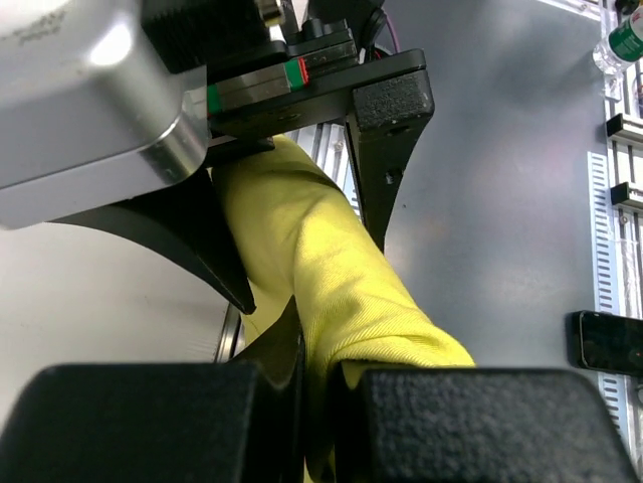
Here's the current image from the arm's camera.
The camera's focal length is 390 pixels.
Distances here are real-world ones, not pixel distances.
the point at 319,48 / the point at 493,43 distance: 64.9 centimeters
nearer the camera, the point at 319,48 or the point at 520,76: the point at 319,48
the point at 577,60 observed depth: 66.2 centimeters
the point at 493,43 minus the point at 372,257 depth: 52.9 centimeters
point-to-point distance the point at 522,143–the point at 372,257: 58.4 centimeters
the point at 522,143 range from camera: 58.8 centimeters
the point at 307,327 depth from viewpoint: 8.9 centimeters
